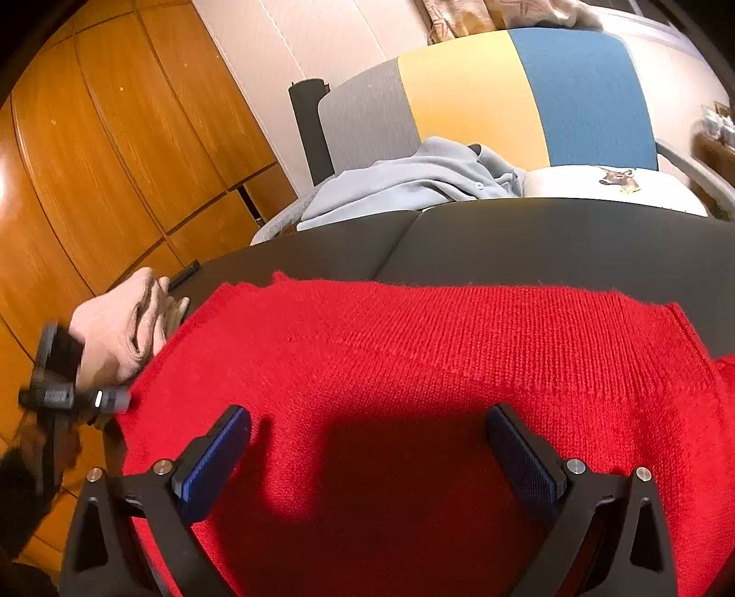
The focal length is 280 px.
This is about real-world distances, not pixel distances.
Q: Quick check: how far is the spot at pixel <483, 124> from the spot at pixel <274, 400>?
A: Approximately 0.845 m.
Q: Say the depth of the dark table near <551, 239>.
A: Approximately 0.220 m.
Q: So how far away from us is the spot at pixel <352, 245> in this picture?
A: Approximately 0.374 m.
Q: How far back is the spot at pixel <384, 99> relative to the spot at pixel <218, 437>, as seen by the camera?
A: Approximately 0.612 m.
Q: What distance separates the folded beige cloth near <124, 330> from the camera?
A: Approximately 0.293 m.
